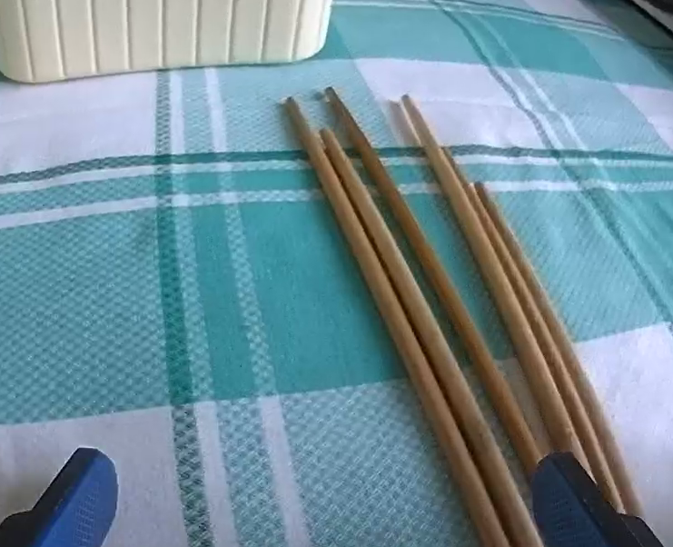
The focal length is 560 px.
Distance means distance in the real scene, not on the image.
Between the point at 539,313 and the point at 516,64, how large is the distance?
0.193 m

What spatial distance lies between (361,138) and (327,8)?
78 millimetres

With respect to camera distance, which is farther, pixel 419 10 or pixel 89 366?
pixel 419 10

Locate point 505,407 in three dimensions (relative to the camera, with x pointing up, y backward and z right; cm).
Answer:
(-3.6, -14.5, 4.6)

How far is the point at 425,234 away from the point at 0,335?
137 mm

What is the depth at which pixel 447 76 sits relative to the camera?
27.0 cm

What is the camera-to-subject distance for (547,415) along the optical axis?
146 mm

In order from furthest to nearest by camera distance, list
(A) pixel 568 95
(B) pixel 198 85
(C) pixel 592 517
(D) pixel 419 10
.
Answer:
1. (D) pixel 419 10
2. (A) pixel 568 95
3. (B) pixel 198 85
4. (C) pixel 592 517

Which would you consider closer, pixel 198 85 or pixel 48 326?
pixel 48 326

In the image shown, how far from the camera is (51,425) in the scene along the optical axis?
0.399 ft

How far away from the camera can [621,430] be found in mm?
149

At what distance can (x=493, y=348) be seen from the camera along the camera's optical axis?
16.1 cm

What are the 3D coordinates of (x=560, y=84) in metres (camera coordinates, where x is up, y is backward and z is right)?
(0.111, -0.295, 0.130)

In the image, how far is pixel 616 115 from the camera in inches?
11.25

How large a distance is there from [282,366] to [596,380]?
3.82 inches

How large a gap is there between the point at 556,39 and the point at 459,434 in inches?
12.23

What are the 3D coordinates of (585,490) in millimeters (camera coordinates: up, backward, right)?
(-39, -90, 46)

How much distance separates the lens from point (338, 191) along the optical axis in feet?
0.620

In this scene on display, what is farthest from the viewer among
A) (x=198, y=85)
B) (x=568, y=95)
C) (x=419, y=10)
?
(x=419, y=10)

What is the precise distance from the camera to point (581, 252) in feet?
0.653

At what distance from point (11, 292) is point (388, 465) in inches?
4.60

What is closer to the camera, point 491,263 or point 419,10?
point 491,263

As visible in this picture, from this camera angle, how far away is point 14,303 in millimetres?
142
